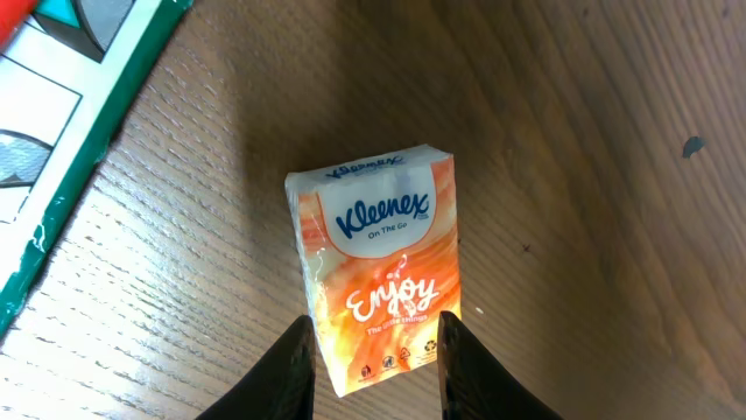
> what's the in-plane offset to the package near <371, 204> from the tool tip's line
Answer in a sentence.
The move is 0.0 centimetres right and 3.4 centimetres up.
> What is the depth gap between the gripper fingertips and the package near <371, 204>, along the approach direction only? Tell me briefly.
About 1.1 centimetres.
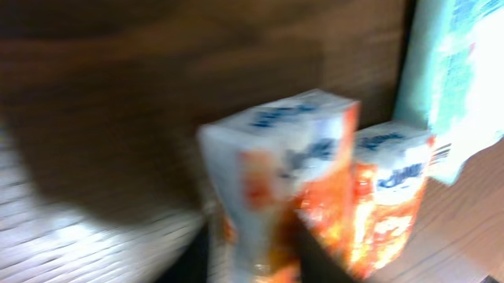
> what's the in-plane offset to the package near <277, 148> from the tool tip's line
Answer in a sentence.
The move is 0.8 centimetres right and 3.9 centimetres up.
